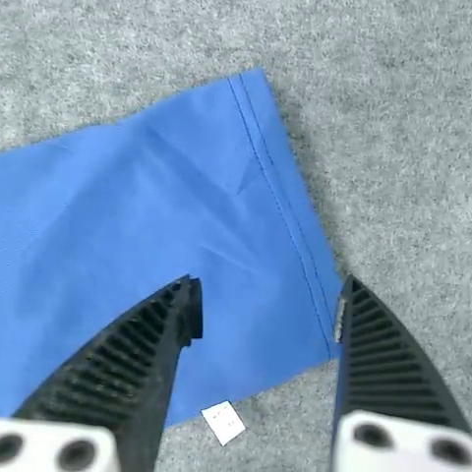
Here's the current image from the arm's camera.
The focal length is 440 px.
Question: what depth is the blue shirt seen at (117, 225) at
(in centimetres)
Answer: approx. 21.4 cm

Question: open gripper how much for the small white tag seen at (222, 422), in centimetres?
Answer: approx. 1.5 cm

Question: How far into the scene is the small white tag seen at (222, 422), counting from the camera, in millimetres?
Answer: approx. 220 mm

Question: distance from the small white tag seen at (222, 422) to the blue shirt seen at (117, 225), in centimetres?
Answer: approx. 10.9 cm

